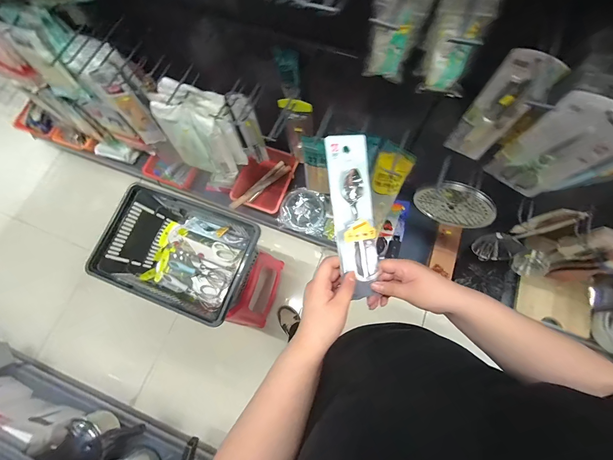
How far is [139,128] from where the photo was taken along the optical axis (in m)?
1.09

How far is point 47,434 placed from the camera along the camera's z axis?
1.02 m

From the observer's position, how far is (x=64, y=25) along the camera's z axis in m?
0.86

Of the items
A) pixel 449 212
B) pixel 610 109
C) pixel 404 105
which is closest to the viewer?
pixel 610 109

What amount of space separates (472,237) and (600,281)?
0.41 meters

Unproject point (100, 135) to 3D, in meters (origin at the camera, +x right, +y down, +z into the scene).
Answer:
(-0.991, -0.453, 1.351)

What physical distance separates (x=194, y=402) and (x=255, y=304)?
31.11 inches

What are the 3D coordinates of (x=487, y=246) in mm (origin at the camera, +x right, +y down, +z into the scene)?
(686, 62, 1061)

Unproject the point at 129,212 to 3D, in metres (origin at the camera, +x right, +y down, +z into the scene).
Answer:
(-0.581, -0.057, 0.919)

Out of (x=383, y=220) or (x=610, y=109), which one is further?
(x=383, y=220)

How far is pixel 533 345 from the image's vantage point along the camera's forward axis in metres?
0.37

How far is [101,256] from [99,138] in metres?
0.81

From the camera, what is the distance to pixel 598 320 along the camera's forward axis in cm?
108.3

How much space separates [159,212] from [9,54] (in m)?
0.67

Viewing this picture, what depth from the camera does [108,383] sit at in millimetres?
1504

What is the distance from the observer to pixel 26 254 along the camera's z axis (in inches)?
61.04

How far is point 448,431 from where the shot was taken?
1.154 ft

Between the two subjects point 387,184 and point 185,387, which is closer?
point 387,184

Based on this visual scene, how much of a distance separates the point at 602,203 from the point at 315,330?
889 mm

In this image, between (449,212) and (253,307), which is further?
(253,307)

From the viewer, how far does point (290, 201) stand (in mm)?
1418

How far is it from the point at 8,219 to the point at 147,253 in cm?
127.4

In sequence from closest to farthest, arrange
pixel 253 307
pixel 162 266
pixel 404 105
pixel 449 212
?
pixel 449 212 → pixel 162 266 → pixel 404 105 → pixel 253 307
